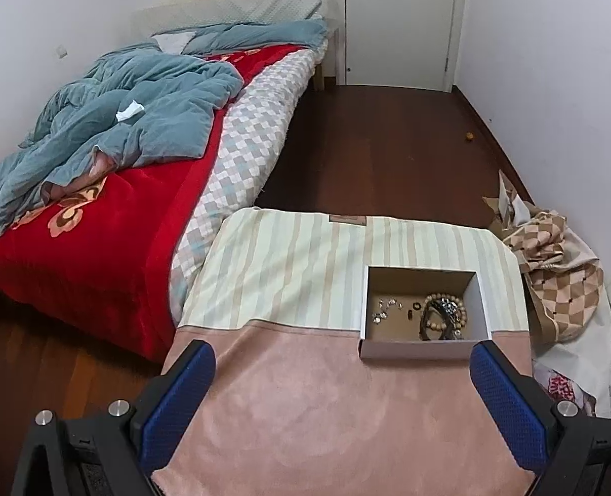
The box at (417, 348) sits 384 millimeters from the camera.
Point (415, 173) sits 1428 millimeters from the camera.
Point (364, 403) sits 385 millimeters from the camera.
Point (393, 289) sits 485 millimeters from the camera.
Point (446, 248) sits 542 millimeters from the camera.
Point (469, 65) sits 1696 millimeters from the camera.
